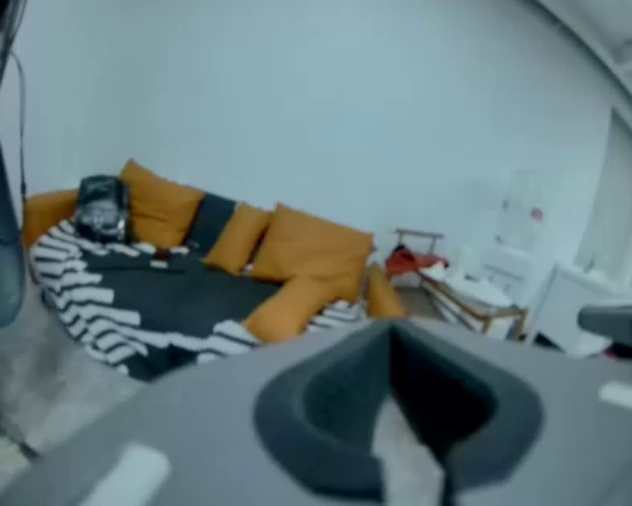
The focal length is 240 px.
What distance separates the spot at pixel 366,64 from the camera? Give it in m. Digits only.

1.020

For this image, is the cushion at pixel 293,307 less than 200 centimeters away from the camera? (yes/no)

yes

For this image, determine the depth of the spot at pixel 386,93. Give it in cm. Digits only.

106.4

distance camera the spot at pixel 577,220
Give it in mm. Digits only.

1186

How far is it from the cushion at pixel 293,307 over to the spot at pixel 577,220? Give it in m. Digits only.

2.168

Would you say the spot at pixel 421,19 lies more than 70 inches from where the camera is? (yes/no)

no

